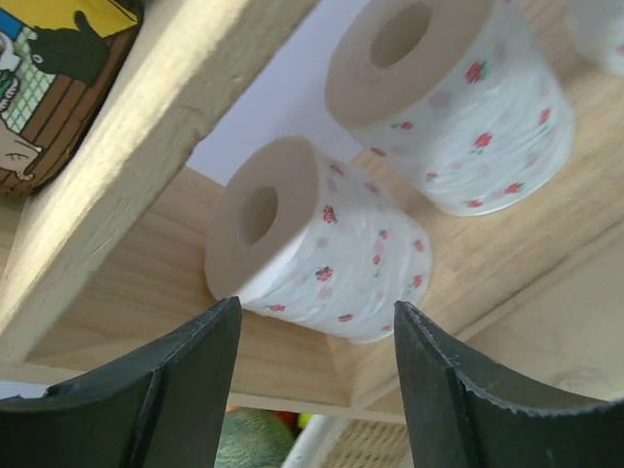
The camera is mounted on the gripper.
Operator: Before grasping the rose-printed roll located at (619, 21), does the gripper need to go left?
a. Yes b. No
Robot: b. No
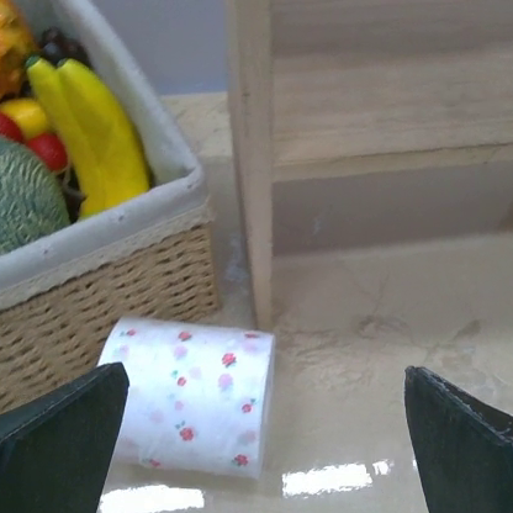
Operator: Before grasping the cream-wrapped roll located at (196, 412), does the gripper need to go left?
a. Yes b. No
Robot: a. Yes
